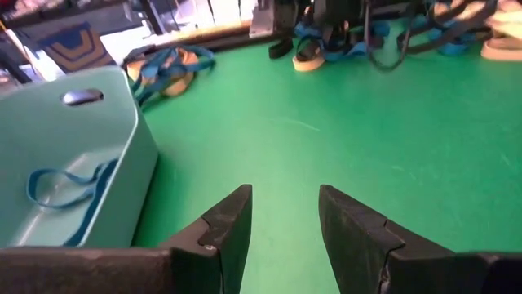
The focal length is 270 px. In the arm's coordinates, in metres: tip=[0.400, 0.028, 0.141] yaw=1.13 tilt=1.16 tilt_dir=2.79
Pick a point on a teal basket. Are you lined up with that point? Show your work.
Teal basket: pixel (66, 137)
Spot straight below the gripper: below the picture
Offset right in the picture ≈ -0.313 m
Offset up in the picture ≈ 0.211 m
Picture right, in the arm's axes = (cos(yaw), sin(yaw)) = (cos(1.13), sin(1.13)) = (0.427, 0.904)
Picture up, in the arm's axes = (-sin(yaw), cos(yaw)) = (-0.904, 0.427)
Move = offset right × picture right + offset up × picture up = -0.313 × (0.427, 0.904) + 0.211 × (-0.904, 0.427) = (-0.324, -0.193) m
New position = tip + move = (0.400, 0.028) + (-0.324, -0.193) = (0.076, -0.165) m
Length of the move = √((-0.324)² + (-0.193)²) = 0.377 m
Lined up (within 0.02 m)? 0.377 ≥ 0.02, so no
